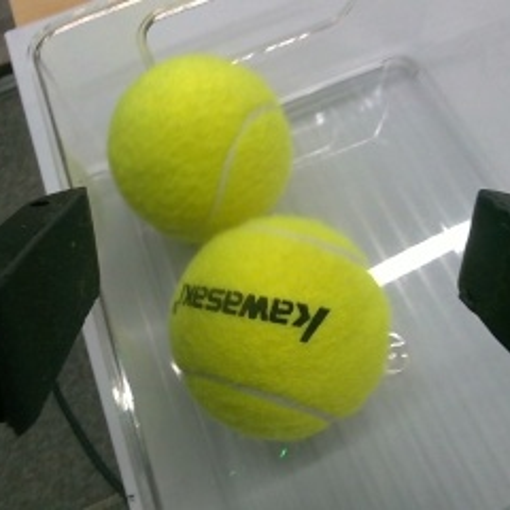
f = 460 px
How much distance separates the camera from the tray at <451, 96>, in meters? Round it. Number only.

0.21

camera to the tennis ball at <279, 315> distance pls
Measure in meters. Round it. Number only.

0.12

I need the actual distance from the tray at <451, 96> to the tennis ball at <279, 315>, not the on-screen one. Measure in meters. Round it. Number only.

0.15

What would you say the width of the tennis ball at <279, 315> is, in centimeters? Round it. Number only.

6

